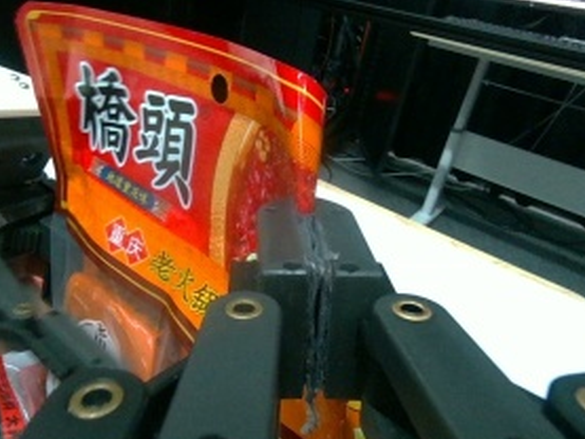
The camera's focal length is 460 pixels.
* **closer to camera (the spot at column 548, row 117 vs the spot at column 347, row 60):** spot at column 548, row 117
* **measured depth of the spot at column 22, row 395 (feet):** 0.9
* **depth to the spot at column 567, row 104 (feet):** 5.4
* **distance camera to the spot at column 450, row 256 (feet):** 1.8
